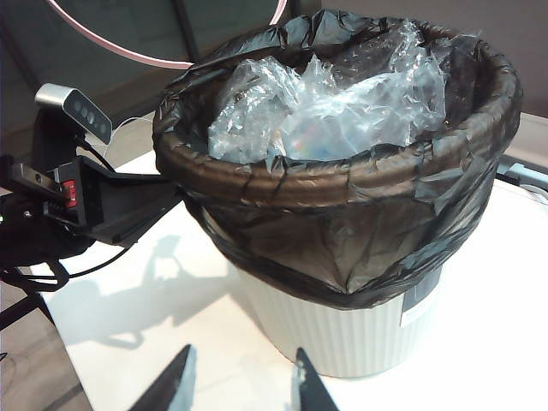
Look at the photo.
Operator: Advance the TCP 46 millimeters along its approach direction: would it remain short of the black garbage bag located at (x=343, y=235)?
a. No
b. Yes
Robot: b
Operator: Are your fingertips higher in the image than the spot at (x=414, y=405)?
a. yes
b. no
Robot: a
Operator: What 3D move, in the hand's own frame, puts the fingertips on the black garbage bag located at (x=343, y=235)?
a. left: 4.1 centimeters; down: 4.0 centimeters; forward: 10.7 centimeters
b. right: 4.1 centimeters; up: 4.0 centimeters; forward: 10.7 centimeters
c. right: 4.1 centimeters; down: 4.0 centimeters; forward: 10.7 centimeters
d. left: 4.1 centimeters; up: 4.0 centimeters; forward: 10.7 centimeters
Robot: c
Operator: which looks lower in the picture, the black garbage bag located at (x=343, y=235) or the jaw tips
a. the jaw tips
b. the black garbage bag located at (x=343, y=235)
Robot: a
